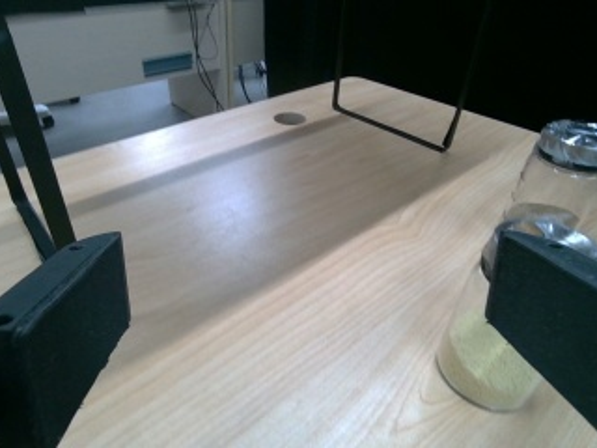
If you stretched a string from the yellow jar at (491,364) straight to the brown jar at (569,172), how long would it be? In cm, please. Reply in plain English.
About 22.2 centimetres.
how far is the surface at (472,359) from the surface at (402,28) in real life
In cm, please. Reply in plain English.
Approximately 111.5 centimetres.
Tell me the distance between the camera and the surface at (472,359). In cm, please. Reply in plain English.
Approximately 29.6 centimetres.
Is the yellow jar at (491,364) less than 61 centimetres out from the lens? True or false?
true
